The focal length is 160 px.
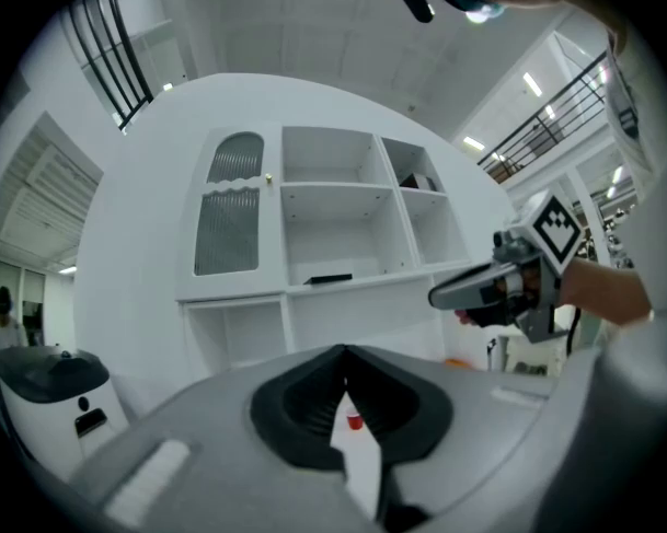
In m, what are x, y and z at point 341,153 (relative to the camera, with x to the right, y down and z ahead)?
(0.036, -0.552, 0.716)

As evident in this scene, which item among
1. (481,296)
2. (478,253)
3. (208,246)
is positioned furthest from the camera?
(478,253)

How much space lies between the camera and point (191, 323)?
1.157 ft

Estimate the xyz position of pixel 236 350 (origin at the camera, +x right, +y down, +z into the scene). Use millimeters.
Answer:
(-371, 321, 541)

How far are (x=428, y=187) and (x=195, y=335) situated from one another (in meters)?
0.998

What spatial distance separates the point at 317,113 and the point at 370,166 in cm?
72.3

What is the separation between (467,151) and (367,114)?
5395mm

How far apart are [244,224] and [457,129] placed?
5.994m

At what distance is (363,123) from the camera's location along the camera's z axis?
979 millimetres

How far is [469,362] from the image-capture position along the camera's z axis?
0.567 m

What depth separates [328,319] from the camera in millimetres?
653

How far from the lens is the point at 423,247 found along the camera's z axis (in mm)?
822

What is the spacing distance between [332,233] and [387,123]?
1146 mm

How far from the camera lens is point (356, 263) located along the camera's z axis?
719 millimetres

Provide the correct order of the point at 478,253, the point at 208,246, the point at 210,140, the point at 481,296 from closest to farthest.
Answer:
the point at 481,296
the point at 208,246
the point at 210,140
the point at 478,253

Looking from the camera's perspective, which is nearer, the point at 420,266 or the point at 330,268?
the point at 420,266

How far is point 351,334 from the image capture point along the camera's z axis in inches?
25.88

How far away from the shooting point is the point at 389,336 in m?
0.687

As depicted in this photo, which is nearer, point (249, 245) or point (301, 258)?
point (249, 245)

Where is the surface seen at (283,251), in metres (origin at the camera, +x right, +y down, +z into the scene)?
(-0.141, -0.043, 0.451)

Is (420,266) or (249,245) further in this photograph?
(420,266)

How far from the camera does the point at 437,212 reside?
2.271 ft

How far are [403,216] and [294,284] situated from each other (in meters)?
0.485
